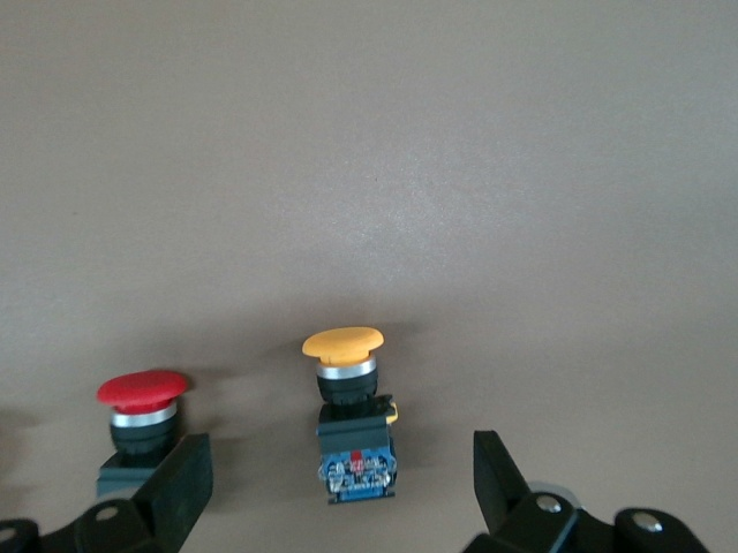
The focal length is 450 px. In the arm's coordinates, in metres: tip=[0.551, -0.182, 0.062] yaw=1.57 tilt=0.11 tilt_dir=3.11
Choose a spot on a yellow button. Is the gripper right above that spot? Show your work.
Yellow button: pixel (347, 346)
Spot straight below the gripper: (347, 401)
Offset right in the picture: about 0.000 m
Offset up in the picture: about 0.027 m
Picture right, in the arm's axes = (cos(yaw), sin(yaw)) = (cos(1.57), sin(1.57)) = (0.001, 1.000)
Picture up, in the arm's axes = (-sin(yaw), cos(yaw)) = (-1.000, 0.001)
Move = offset right * picture right + offset up * picture up = 0.000 * (0.001, 1.000) + 0.027 * (-1.000, 0.001) = (-0.027, 0.000) m
Target = tip + move = (0.551, -0.182) + (-0.027, 0.000) = (0.524, -0.182) m
Distance to move = sqrt((-0.027)^2 + 0.000^2) = 0.027 m
Lined up (within 0.02 m)? 0.027 >= 0.02, so no
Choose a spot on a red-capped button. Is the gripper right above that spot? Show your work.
Red-capped button: pixel (142, 392)
Spot straight below the gripper: (347, 401)
Offset right in the picture: about -0.099 m
Offset up in the picture: about 0.006 m
Picture right, in the arm's axes = (cos(yaw), sin(yaw)) = (cos(1.57), sin(1.57)) = (0.001, 1.000)
Picture up, in the arm's axes = (-sin(yaw), cos(yaw)) = (-1.000, 0.001)
Move = offset right * picture right + offset up * picture up = -0.099 * (0.001, 1.000) + 0.006 * (-1.000, 0.001) = (-0.006, -0.099) m
Target = tip + move = (0.551, -0.182) + (-0.006, -0.099) = (0.545, -0.281) m
Distance to move = sqrt((-0.006)^2 + (-0.099)^2) = 0.099 m
Lined up (within 0.02 m)? 0.099 >= 0.02, so no
